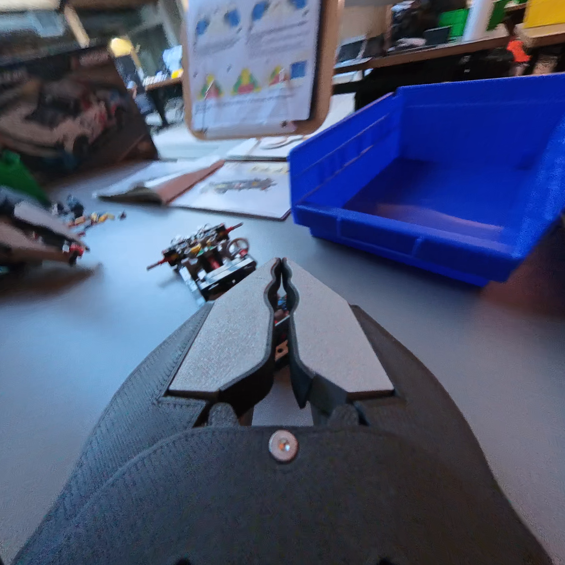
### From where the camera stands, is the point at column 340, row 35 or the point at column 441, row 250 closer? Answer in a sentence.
Depth-wise, of the point at column 340, row 35 and the point at column 441, row 250, the nearer is the point at column 441, row 250.

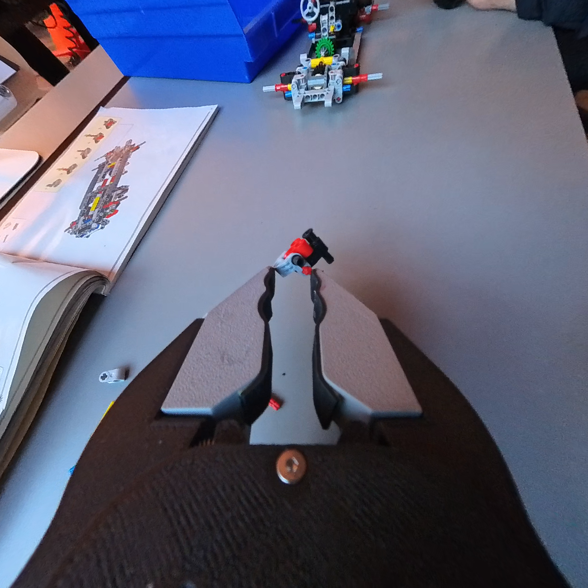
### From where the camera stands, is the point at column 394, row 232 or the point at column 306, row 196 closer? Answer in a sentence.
Depth-wise, of the point at column 394, row 232 and the point at column 306, row 196, the nearer is the point at column 394, row 232.

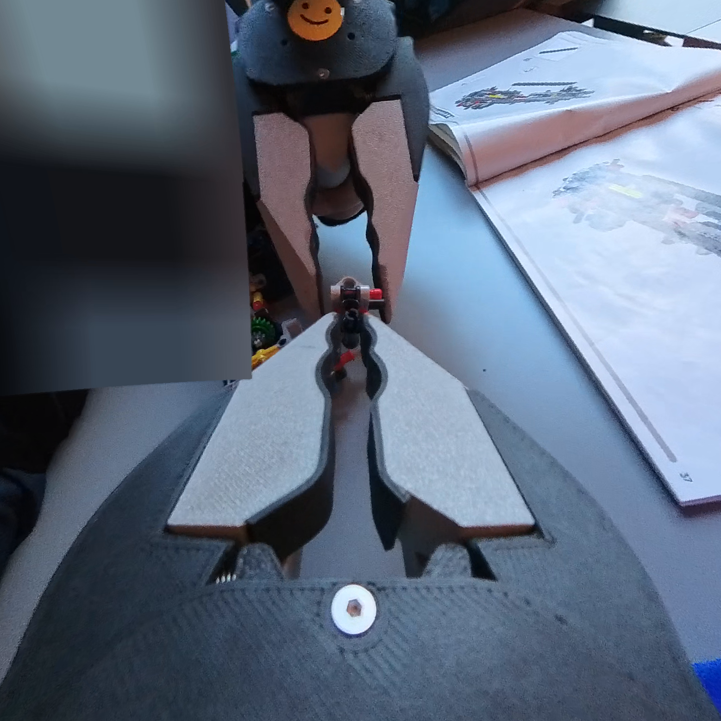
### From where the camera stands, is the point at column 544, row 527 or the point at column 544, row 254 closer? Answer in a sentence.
Depth-wise, of the point at column 544, row 527 and the point at column 544, row 254, the nearer is the point at column 544, row 527.

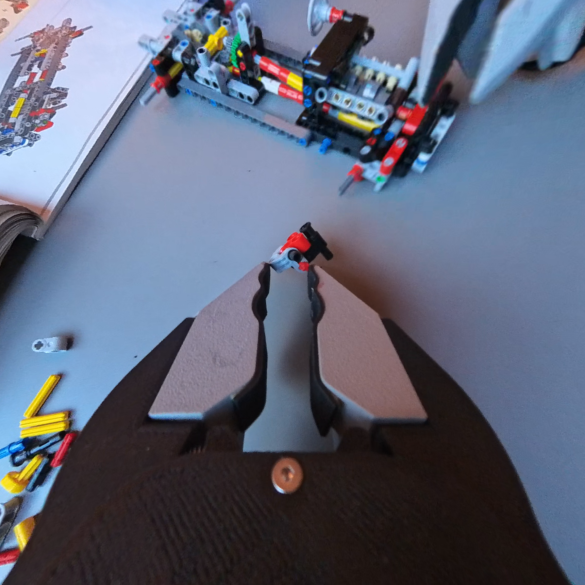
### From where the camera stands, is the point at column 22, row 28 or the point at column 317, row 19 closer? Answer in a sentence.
Depth-wise, of the point at column 22, row 28 and the point at column 317, row 19, the nearer is the point at column 317, row 19.

